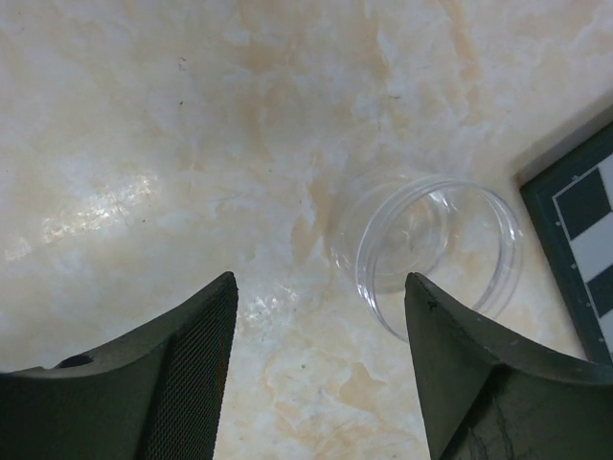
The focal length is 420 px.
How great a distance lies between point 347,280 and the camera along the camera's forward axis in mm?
249

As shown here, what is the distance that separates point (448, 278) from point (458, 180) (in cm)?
6.4

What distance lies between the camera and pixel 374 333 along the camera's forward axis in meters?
0.26

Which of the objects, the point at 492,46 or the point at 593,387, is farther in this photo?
the point at 492,46

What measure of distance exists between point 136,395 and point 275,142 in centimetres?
16.7

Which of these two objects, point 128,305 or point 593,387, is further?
point 128,305

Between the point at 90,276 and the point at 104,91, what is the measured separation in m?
0.09

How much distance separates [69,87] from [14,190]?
5.4 cm

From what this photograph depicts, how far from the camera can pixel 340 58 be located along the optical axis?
0.21 metres

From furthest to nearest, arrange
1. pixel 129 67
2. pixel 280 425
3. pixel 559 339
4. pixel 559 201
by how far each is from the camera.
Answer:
pixel 559 339 → pixel 280 425 → pixel 559 201 → pixel 129 67

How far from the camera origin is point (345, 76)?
0.709 ft

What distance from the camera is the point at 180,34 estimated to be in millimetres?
194

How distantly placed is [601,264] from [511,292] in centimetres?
5.9

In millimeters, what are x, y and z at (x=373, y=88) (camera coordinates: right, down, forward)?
(36, -76, 221)

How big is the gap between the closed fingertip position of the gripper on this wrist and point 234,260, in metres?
0.09

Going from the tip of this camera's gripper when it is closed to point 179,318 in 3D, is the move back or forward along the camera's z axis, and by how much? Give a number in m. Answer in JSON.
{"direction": "back", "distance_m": 0.048}

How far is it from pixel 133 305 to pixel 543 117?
0.27 m

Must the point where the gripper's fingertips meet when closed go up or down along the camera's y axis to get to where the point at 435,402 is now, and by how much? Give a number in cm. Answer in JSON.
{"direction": "down", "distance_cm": 2.7}

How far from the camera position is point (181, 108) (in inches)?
7.97

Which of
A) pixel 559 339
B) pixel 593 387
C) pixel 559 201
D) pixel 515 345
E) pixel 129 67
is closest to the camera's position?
pixel 593 387

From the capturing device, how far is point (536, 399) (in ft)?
0.19

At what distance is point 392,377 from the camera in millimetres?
277

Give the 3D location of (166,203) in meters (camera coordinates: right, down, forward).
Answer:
(-0.071, -0.013, 0.213)

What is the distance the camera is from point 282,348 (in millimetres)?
251

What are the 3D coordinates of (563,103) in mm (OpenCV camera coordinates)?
(161, -79, 251)

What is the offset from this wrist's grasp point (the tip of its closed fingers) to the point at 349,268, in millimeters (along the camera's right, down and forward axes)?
(20, 4, 98)

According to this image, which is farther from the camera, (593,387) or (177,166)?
(177,166)
